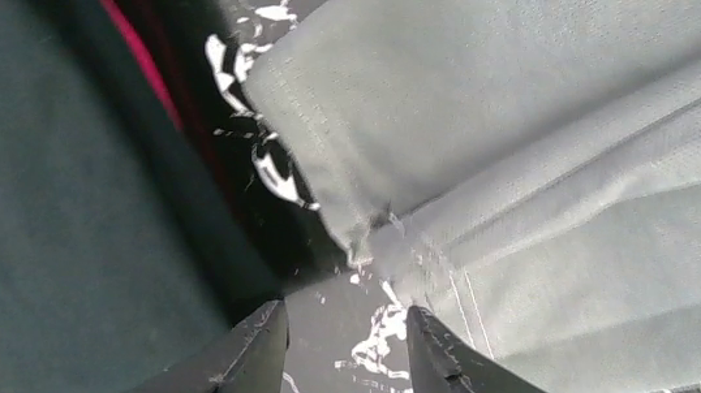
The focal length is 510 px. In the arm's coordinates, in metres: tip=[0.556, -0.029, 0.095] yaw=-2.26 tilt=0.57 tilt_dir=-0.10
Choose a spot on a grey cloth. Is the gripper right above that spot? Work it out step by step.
Grey cloth: pixel (537, 104)
Going straight down, the gripper lands at: (409, 228)
Offset right in the picture ≈ 0.045 m
Offset up in the picture ≈ 0.054 m
Picture right, in the arm's axes = (cos(yaw), sin(yaw)) = (cos(-2.26), sin(-2.26)) = (-0.636, -0.772)
Picture up, in the arm's axes = (-sin(yaw), cos(yaw)) = (0.772, -0.636)
Move = offset right × picture right + offset up × picture up = 0.045 × (-0.636, -0.772) + 0.054 × (0.772, -0.636) = (0.013, -0.069) m
Goal = tip + move = (0.556, -0.029) + (0.013, -0.069) = (0.569, -0.098) m
Length of the move = √(0.013² + (-0.069)²) = 0.070 m
Lined up (within 0.02 m)? 0.070 ≥ 0.02, so no
